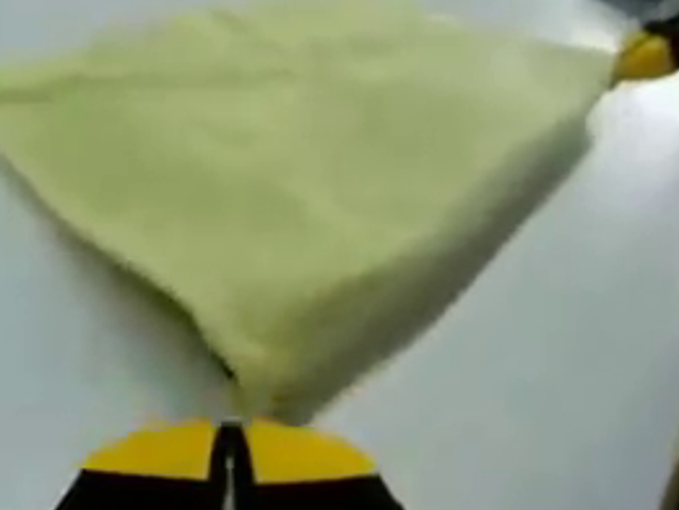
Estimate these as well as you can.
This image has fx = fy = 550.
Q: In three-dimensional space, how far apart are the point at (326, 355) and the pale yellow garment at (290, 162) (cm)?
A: 9.2 cm.
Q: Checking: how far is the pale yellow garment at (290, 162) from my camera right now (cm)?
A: 22.8 cm.
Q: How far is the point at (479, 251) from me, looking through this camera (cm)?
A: 22.7 cm.
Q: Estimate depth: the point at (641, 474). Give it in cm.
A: 16.5 cm.
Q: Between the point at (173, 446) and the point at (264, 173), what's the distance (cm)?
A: 13.8 cm.
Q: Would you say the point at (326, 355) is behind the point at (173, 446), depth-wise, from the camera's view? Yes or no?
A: Yes.
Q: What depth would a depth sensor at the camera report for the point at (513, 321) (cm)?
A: 20.4 cm.
